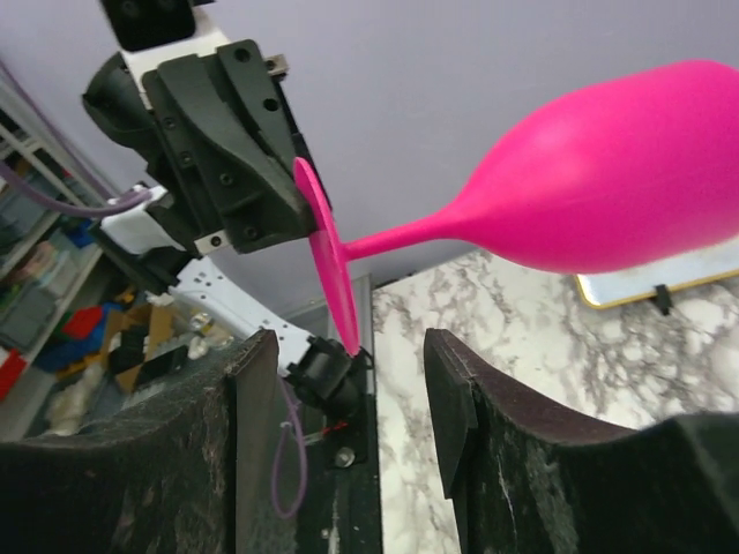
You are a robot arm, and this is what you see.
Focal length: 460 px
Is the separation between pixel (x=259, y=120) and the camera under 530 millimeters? Yes
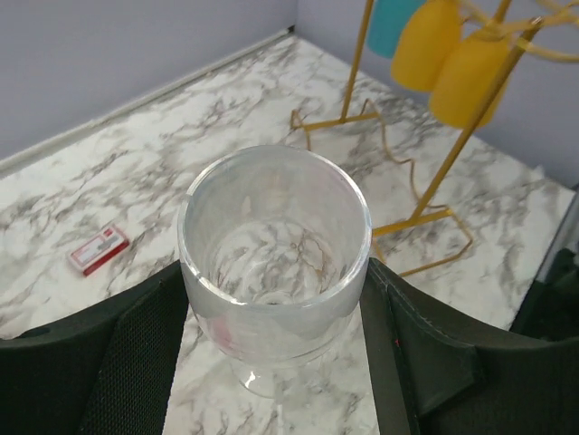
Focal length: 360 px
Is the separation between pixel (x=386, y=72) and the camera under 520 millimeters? No
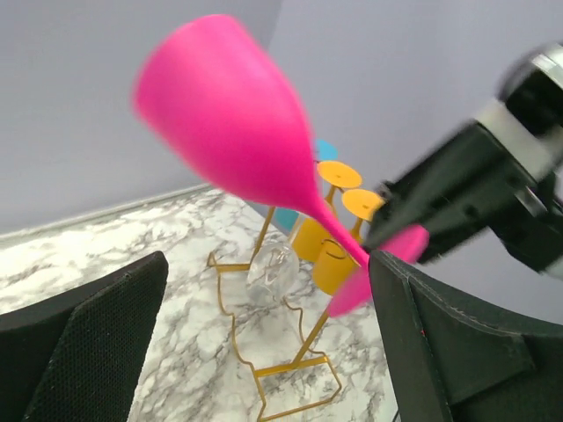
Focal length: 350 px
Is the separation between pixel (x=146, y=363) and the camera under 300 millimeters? No
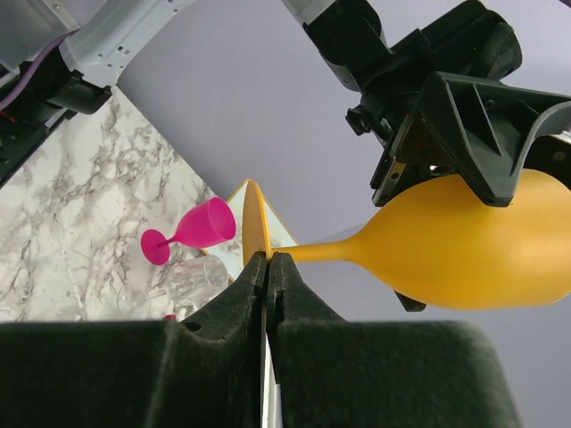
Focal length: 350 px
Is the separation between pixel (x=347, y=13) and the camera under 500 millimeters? Yes
